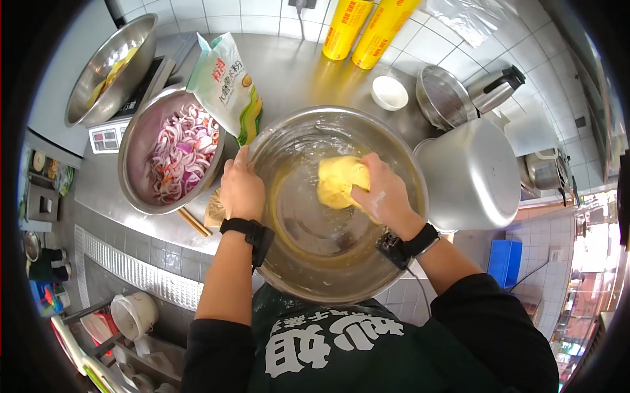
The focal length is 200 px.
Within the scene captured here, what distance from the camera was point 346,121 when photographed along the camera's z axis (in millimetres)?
441

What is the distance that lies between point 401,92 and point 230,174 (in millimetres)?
553

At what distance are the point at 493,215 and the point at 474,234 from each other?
5.074 feet

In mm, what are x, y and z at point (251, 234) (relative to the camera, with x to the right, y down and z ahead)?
(-107, 48, 273)

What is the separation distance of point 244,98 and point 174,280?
136.4cm

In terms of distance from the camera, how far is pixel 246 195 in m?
0.291

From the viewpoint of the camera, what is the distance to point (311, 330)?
216 millimetres

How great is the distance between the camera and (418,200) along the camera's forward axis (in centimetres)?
43.9

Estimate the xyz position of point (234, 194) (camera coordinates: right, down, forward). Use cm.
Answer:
(-14.4, -0.9, 29.4)

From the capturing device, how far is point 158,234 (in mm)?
405

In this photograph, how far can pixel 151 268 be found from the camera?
1010 mm

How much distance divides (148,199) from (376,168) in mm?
525

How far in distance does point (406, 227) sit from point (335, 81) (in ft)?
2.098

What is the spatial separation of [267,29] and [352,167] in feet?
2.141

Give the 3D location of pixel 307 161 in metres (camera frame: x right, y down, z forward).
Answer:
(-0.049, -0.100, 0.511)

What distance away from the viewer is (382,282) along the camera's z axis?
39.7 cm

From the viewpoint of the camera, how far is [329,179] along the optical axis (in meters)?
0.411

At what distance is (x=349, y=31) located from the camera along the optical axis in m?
0.444
